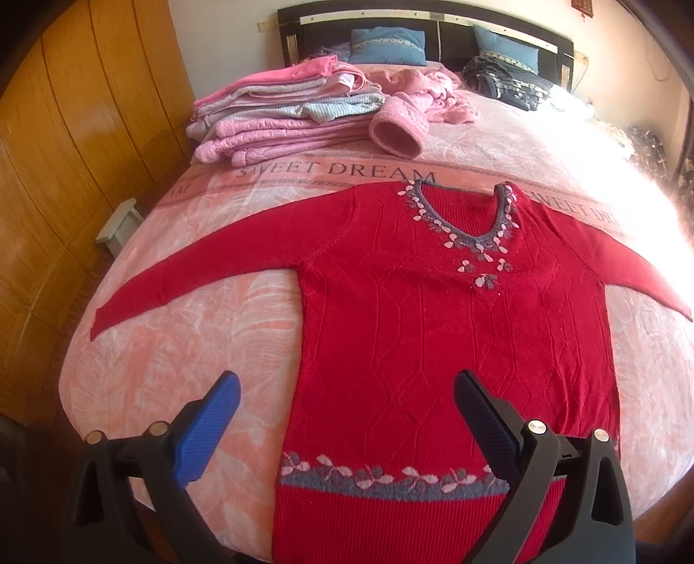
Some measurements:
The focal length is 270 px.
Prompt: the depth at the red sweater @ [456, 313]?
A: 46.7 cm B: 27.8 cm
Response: B

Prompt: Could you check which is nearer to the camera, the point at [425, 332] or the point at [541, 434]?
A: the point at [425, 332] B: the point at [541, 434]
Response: B

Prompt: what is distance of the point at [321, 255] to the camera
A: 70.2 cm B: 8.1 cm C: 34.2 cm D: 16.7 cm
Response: C

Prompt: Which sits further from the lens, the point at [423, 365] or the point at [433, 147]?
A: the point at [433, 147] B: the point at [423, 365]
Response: A

